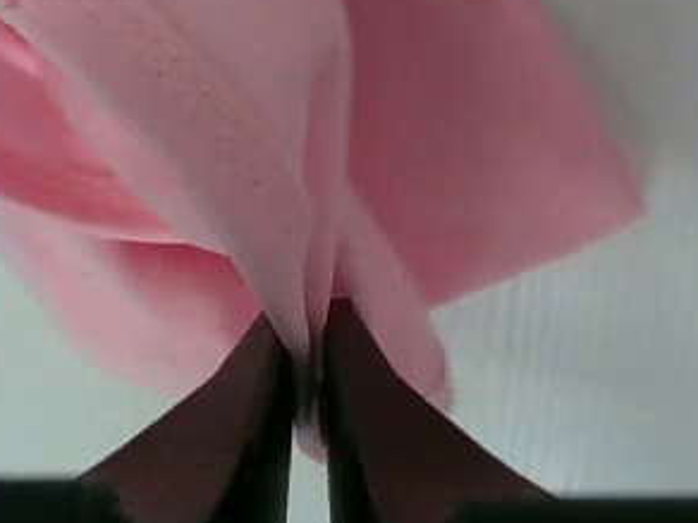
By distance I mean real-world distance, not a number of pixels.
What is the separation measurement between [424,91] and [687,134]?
52 mm

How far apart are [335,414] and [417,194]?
0.102 metres

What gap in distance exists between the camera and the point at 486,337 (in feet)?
0.709

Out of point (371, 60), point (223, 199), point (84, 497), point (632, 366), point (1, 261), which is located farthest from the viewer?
point (1, 261)

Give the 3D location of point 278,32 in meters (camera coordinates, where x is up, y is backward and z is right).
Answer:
(0.032, -0.129, -0.010)

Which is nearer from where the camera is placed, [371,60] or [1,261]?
[371,60]

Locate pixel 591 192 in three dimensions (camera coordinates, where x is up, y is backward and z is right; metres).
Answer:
(0.014, -0.191, 0.049)

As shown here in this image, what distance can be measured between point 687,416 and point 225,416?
0.144 meters

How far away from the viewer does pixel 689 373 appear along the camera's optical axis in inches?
8.06

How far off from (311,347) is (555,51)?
0.295 feet

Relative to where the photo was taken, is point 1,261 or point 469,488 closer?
point 469,488

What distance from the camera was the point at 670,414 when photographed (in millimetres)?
210

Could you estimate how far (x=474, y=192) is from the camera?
0.642ft

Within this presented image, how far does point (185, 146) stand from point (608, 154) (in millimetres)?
100

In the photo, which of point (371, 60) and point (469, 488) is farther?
point (371, 60)

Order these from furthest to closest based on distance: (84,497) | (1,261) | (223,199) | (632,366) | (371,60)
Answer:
(1,261) > (632,366) > (371,60) > (223,199) > (84,497)

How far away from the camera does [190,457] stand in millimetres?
85

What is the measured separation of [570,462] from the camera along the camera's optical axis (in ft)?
0.732

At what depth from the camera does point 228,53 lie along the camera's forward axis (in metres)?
0.123

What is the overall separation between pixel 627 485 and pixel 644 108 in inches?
3.56

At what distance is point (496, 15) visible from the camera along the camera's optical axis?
179 mm

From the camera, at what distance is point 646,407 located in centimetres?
21.1

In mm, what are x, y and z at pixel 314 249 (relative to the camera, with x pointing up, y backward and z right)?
(2, -135, -5)
